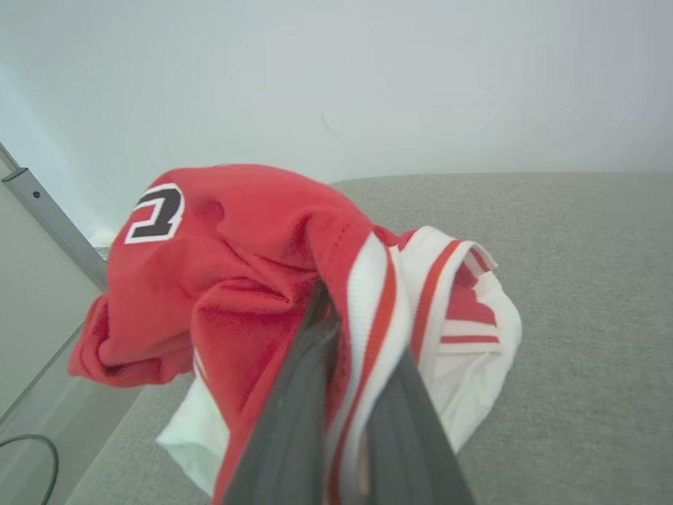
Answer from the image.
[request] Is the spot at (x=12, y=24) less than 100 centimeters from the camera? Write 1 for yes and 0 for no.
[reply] 1
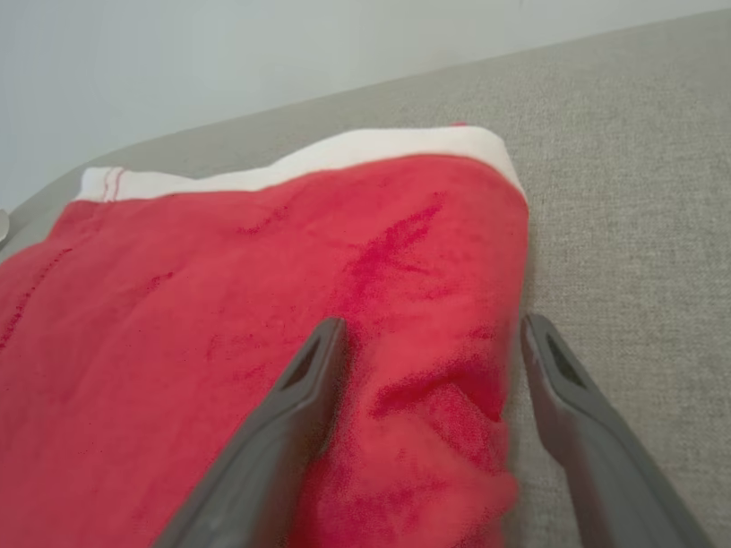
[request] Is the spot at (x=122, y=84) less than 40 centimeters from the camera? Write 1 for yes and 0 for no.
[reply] 0
